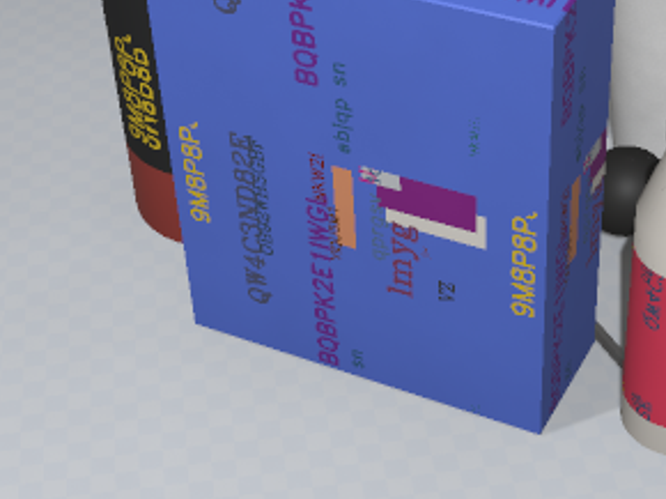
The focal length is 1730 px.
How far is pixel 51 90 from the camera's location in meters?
0.893

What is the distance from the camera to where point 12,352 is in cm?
74.2

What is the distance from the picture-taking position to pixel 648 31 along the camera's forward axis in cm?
74.3

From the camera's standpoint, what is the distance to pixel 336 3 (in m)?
0.602

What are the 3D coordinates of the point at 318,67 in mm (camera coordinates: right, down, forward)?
(-5, -65, 624)

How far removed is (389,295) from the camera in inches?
26.75

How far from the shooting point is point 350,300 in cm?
69.2

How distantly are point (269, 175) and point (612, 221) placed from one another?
0.171 metres

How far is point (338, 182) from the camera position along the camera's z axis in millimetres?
655

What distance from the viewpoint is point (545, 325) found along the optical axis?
0.651 meters

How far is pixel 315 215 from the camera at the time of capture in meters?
0.671

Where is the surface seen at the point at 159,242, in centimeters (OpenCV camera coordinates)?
(-8.0, -0.3, 79.4)

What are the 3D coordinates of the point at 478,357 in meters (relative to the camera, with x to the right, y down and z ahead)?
(0.057, 0.042, 0.677)
